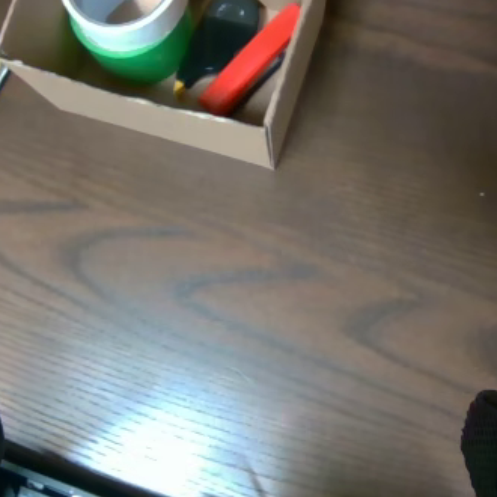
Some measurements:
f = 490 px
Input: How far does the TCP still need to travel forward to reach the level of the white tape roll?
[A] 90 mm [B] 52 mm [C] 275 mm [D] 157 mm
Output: [C]
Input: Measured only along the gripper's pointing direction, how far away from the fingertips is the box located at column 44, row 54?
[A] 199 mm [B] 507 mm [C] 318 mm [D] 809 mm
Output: [C]
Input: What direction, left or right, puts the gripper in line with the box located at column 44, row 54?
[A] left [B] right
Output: [A]
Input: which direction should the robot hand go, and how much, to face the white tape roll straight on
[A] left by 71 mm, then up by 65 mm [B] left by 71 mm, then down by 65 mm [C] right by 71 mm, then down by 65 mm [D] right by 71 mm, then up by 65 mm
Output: [A]
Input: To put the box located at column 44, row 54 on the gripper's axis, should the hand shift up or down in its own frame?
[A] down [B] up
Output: [B]
